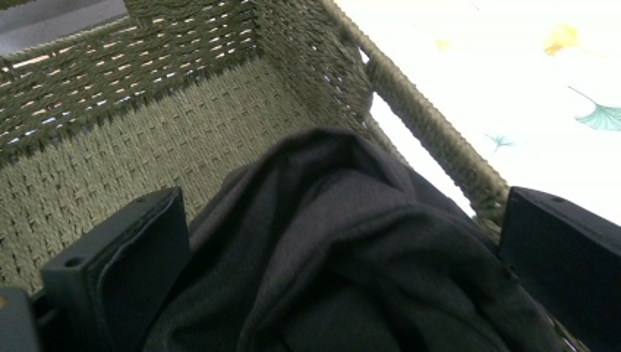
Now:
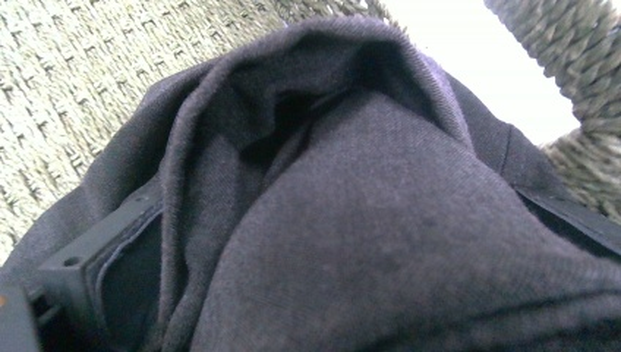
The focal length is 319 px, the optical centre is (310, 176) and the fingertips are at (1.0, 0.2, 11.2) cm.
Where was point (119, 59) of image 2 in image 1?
[201, 150]
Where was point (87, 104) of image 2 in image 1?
[179, 181]
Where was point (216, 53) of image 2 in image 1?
[265, 146]
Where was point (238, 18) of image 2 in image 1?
[281, 122]
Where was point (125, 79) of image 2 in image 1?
[204, 164]
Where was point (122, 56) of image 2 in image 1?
[203, 148]
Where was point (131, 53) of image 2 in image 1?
[209, 146]
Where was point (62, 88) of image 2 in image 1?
[164, 170]
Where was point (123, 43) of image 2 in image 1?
[204, 139]
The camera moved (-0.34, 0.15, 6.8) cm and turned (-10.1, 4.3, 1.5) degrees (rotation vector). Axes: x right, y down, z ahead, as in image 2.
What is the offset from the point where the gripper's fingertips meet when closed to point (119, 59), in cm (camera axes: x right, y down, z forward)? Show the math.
Match in image 1: (201, 150)
Lens distortion: small
Corrected for the turn = (201, 150) rotated by (10.1, -4.3, -1.5) degrees = (168, 94)
Parallax in x = 168 - 119 = 49 px
Pixels from centre = 168 - 310 = -142 px
Depth = (focal length × move right - pixels from centre × move ahead) / parallax = (319 × (-0.34) - (-142) × 6.8) / 49 = (-108.46 - (-965.6)) / 49 = 857.14 / 49 = 17.5 cm
Right of the camera = (x - centre x) × depth / focal length = (119 - 310) × 17.5 / 319 = -10.5 cm
Down from the camera = (y - centre y) × depth / focal length = (59 - 176) × 17.5 / 319 = -6.4 cm
From the fingertips = (right, down, depth) - fingertips = (-10.5, -6.4, 17.5) - (1.0, 0.2, 11.2) = (-11.5, -6.6, 6.3) cm
Between the fingers? no
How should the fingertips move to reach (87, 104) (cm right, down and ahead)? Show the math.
Match in image 1: (179, 181)
Lens distortion: small
Corrected for the turn = (179, 181) rotated by (10.1, -4.3, -1.5) degrees = (148, 127)
Parallax in x = 148 - 87 = 61 px
Pixels from centre = 148 - 310 = -162 px
Depth = (focal length × move right - pixels from centre × move ahead) / parallax = (319 × (-0.34) - (-162) × 6.8) / 61 = (-108.46 - (-1101.6)) / 61 = 993.14 / 61 = 16.3 cm
Right of the camera ≈ -11.6 cm
Down from the camera ≈ -3.7 cm
From the fingertips = (right, down, depth) - fingertips = (-11.6, -3.7, 16.3) - (1.0, 0.2, 11.2) = (-12.6, -3.9, 5.1) cm
Between the fingers? no
